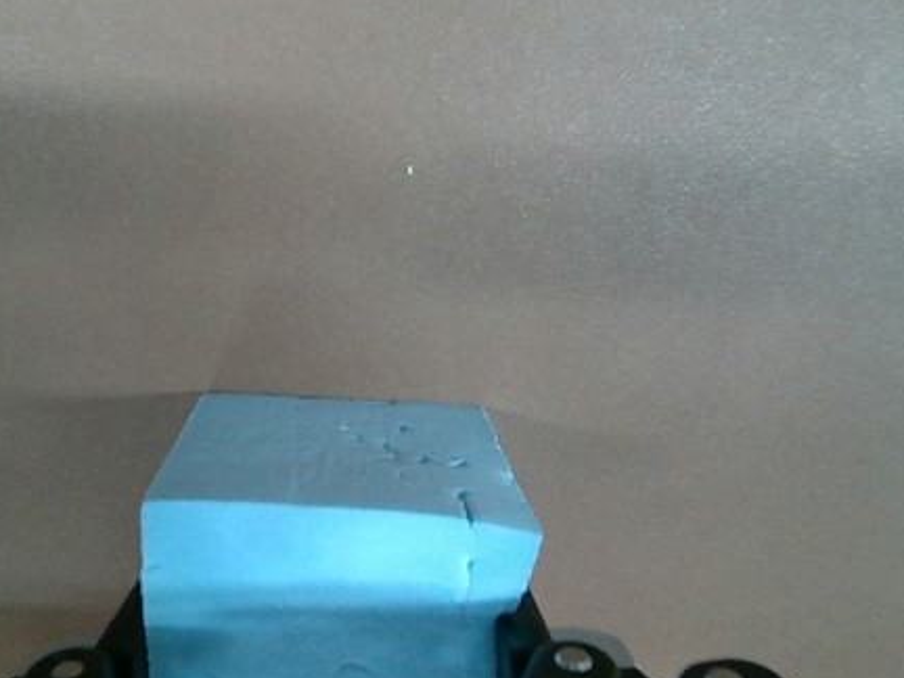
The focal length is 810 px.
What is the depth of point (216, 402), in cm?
16.9
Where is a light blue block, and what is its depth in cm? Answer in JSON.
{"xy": [337, 547], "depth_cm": 12.0}
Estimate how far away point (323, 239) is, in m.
0.17
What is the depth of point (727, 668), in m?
0.11
